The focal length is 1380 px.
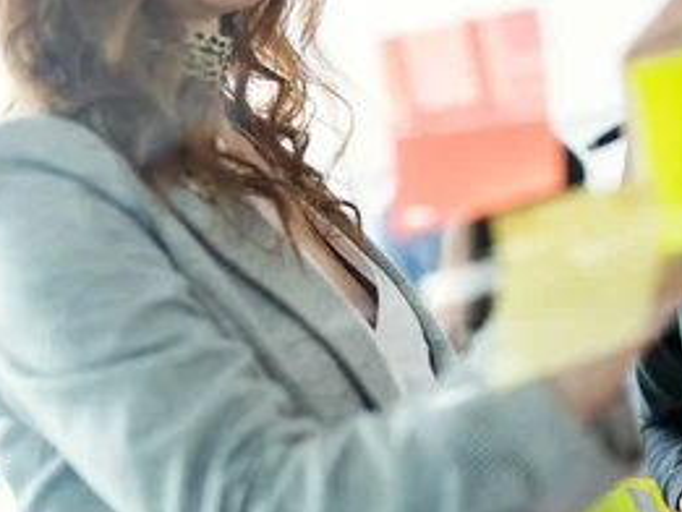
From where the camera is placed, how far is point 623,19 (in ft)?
2.50

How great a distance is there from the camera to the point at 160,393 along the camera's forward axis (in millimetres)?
645

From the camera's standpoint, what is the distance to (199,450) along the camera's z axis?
2.13 feet

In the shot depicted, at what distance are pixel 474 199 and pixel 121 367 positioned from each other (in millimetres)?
202

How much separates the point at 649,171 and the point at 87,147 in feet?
0.95

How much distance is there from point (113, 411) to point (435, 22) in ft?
0.87

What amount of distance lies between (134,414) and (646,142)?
0.30 meters

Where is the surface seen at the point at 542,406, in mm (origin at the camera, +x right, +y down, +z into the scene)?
(97, 72, 658)

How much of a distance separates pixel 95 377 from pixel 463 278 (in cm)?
19

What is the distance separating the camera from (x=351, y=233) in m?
0.74

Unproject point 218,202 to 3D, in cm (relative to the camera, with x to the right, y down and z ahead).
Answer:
(-6, -3, 70)

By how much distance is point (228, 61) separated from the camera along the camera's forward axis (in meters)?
0.71

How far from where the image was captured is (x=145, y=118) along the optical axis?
2.21ft

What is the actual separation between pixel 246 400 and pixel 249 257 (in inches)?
3.1

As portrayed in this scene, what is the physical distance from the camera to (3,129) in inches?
25.5

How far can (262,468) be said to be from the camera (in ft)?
2.16

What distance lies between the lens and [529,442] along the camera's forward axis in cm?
65

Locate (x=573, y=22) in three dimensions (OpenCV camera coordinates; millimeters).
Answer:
(131, -132, 765)
